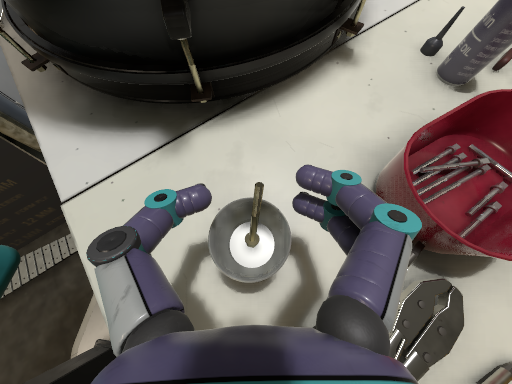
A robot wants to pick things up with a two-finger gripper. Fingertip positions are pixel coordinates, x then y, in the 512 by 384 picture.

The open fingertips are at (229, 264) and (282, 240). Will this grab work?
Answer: No

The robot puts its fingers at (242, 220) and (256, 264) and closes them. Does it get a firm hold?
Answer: No

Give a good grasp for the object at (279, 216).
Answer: [[200, 258], [298, 222]]

